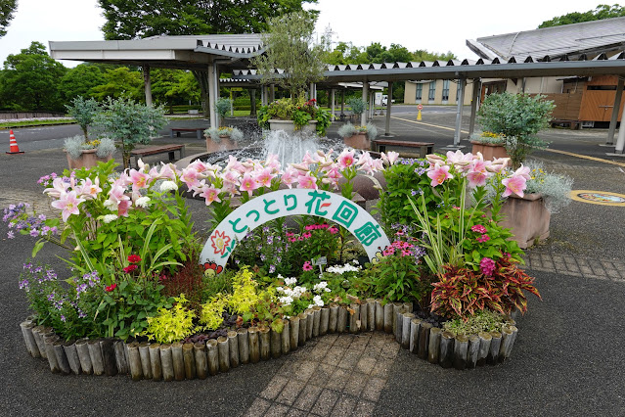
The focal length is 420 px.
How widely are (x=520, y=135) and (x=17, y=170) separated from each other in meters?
11.9

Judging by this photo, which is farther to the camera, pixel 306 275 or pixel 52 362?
pixel 306 275

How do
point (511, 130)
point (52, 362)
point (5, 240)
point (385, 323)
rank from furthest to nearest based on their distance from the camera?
point (511, 130), point (5, 240), point (385, 323), point (52, 362)

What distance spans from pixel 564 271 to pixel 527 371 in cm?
218

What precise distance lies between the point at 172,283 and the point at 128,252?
0.42 metres

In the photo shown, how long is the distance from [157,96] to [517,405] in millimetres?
41637

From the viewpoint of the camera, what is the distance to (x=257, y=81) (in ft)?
73.9

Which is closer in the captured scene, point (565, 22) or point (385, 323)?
point (385, 323)

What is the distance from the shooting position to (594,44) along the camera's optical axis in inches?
834

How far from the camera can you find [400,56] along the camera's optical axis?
212ft

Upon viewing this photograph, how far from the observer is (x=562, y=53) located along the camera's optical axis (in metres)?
20.5

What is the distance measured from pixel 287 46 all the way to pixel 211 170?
27.0 feet

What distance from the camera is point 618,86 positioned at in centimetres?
1556

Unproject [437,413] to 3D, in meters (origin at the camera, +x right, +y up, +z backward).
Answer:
(0.77, -1.26, -2.56)

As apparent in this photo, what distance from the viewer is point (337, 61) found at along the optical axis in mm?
41375

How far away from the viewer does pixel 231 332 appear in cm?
298

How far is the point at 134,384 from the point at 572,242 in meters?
5.46

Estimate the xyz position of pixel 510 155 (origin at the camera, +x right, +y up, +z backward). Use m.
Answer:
(3.97, 1.07, -8.38)

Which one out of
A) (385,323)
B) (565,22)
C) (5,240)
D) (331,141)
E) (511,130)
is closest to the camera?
(385,323)

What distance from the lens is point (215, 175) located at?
3895 millimetres

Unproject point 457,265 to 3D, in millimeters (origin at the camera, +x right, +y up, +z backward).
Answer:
(1152, -456, -3322)

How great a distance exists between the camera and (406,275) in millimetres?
3461

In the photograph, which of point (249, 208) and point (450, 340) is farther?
point (249, 208)
